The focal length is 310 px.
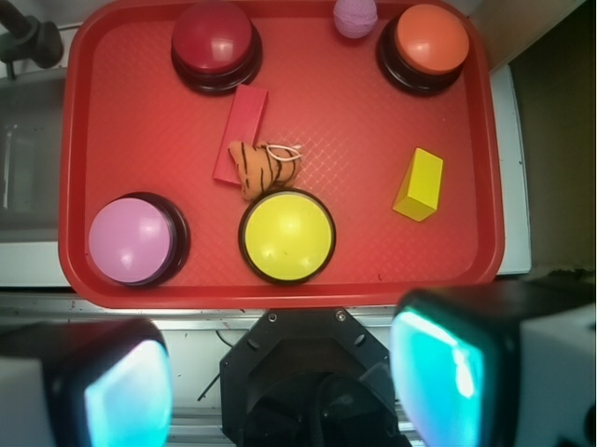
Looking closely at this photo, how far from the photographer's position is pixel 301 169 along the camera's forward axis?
11.71 inches

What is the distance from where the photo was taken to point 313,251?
0.258 m

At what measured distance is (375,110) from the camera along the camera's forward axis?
30.4 centimetres

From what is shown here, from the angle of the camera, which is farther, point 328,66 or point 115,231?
point 328,66

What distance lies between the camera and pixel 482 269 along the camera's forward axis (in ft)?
0.930

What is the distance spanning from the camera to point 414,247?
0.295 m

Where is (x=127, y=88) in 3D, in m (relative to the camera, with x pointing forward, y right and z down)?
(0.302, -0.159, -0.141)

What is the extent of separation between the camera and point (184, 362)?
0.963 feet

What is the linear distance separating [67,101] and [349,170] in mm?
284

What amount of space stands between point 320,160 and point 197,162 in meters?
0.120

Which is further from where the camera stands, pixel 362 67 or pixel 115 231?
pixel 362 67

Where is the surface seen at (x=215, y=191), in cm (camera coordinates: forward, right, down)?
(29.6, -6.6, -3.5)

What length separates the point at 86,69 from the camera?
297 mm

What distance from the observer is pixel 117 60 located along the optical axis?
304 mm

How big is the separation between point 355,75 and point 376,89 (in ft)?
0.083

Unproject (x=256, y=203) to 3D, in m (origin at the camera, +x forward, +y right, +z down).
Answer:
(0.267, -0.024, -0.021)

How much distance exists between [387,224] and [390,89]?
138 mm

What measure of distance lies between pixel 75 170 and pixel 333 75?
0.887ft

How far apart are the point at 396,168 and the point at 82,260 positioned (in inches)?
12.50

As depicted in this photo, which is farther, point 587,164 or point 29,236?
point 29,236

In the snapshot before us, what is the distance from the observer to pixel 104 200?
0.294 m
